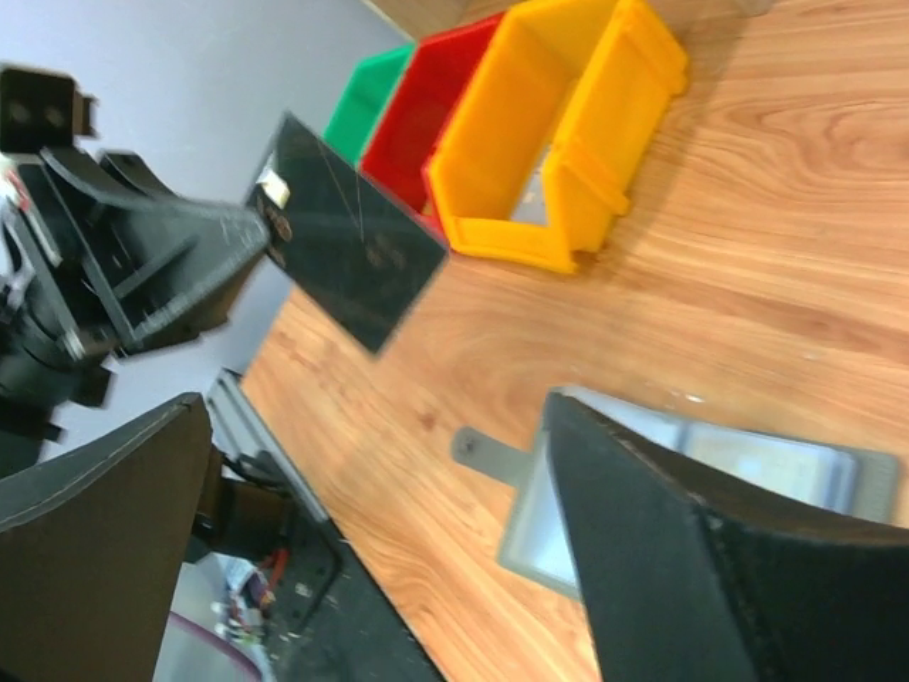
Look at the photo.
Measured along the approach axis, the fingertips are short of the yellow bin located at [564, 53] by 367 mm.
Compared with the fingertips, the yellow bin sits off to the side by 141 mm to the right.
